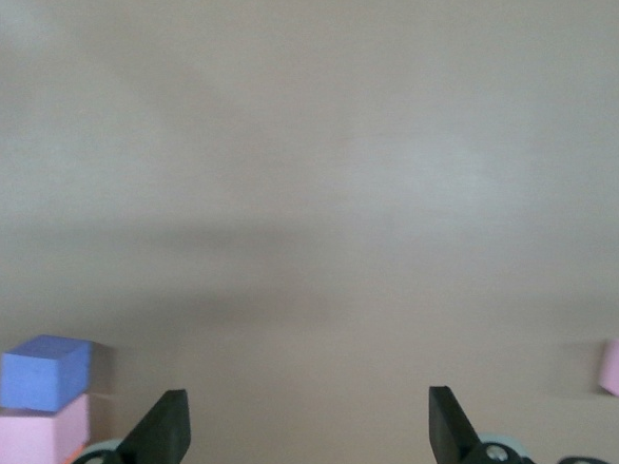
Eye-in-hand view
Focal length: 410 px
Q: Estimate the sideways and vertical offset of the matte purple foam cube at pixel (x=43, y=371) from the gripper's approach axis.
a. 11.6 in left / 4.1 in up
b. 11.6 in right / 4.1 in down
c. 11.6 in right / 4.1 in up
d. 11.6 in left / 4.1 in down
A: d. 11.6 in left / 4.1 in down
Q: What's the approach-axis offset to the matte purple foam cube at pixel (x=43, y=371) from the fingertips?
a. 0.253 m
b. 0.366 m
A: a. 0.253 m
